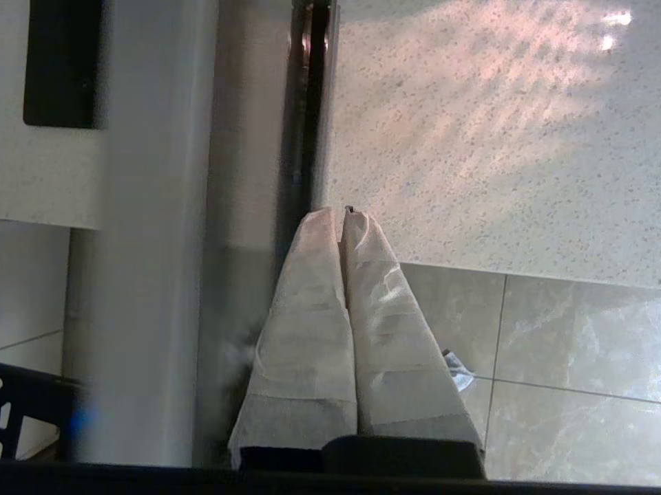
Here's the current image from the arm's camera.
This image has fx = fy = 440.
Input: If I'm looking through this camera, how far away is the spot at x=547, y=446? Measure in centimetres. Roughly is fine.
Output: 120 centimeters.
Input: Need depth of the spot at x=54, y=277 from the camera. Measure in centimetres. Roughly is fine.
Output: 107 centimeters.
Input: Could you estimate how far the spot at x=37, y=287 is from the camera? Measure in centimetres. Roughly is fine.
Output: 102 centimeters.
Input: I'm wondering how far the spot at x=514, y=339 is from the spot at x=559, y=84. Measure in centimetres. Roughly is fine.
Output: 93 centimeters.
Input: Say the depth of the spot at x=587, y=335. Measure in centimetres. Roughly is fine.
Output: 115 centimeters.
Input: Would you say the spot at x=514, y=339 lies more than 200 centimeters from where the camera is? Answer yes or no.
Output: No.
